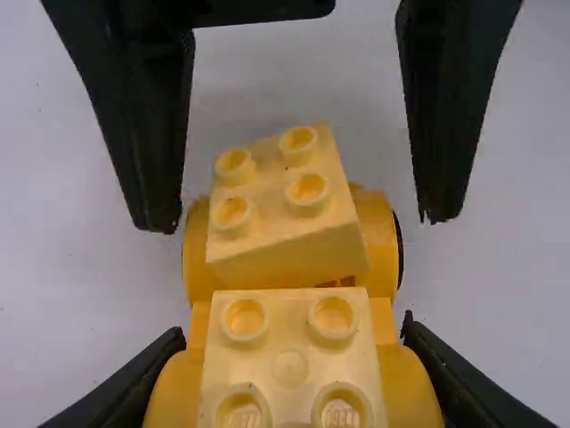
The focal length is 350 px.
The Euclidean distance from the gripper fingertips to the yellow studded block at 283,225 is 4 cm.
